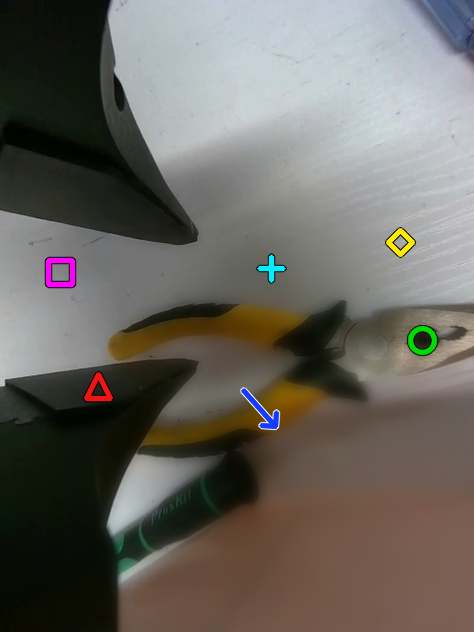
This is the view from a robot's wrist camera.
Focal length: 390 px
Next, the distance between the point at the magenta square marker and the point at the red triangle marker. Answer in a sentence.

The distance is about 0.116 m.

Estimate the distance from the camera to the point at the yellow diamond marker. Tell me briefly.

Close to 0.134 m.

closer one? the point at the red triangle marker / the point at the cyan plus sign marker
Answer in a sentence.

The closer one is the point at the red triangle marker.

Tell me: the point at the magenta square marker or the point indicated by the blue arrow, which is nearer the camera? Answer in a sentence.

The point indicated by the blue arrow is closer to the camera.

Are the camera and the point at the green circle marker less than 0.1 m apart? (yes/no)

no

